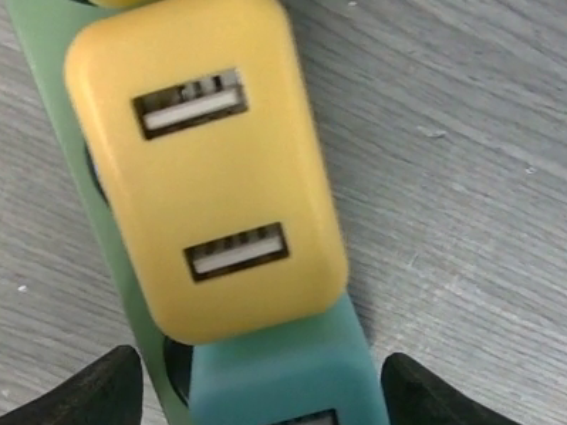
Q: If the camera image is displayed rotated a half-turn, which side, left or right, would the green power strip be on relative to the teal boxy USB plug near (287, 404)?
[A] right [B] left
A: [A]
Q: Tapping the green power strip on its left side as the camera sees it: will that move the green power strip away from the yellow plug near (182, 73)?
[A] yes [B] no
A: [B]
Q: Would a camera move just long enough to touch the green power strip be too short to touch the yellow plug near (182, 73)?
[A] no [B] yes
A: [A]
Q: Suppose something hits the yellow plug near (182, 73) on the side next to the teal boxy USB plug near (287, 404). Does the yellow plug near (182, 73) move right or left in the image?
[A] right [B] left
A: [B]
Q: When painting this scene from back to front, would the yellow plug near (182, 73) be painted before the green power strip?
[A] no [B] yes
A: [A]
